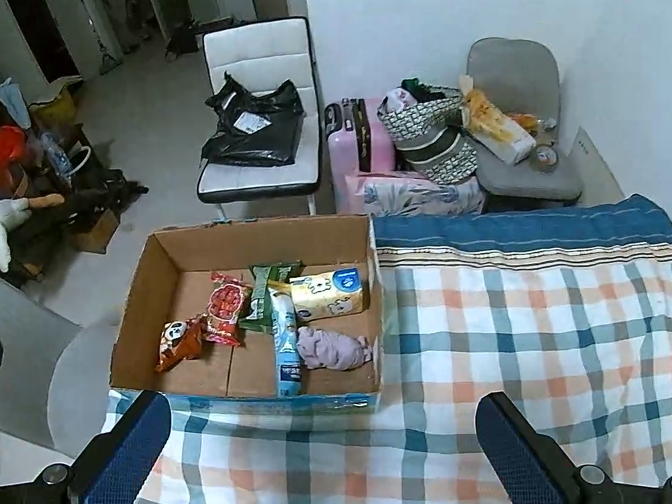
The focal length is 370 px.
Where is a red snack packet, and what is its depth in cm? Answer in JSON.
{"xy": [225, 312], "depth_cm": 52.1}
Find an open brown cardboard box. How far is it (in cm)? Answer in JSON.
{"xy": [249, 369], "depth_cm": 50.1}
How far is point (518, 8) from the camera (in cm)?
86.1
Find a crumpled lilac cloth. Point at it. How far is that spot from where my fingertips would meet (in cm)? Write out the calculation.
Where the fingertips would meet: at (324, 390), depth ≈ 12.9 cm
Crumpled lilac cloth: at (330, 348), depth ≈ 45.5 cm
Ahead = object depth − fingertip depth = 45.5 − 12.9 = 32.6 cm
Right of the fingertips ≈ 1.1 cm
Down from the fingertips ≈ 3.8 cm
Straight-line distance = √(ahead² + right² + down²) = √(32.6² + 1.1² + 3.8²) = 32.8 cm
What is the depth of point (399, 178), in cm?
119.3
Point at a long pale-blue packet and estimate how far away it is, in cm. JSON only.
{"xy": [285, 346], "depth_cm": 46.6}
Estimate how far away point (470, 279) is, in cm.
54.0
